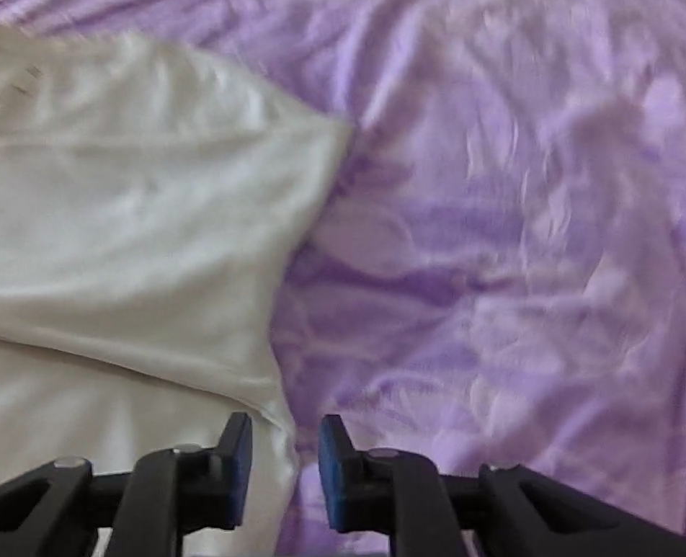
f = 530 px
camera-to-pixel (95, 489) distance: 79 mm
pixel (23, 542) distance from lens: 55 mm
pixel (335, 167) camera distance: 363 mm
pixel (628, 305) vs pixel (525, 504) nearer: Pixel (525, 504)
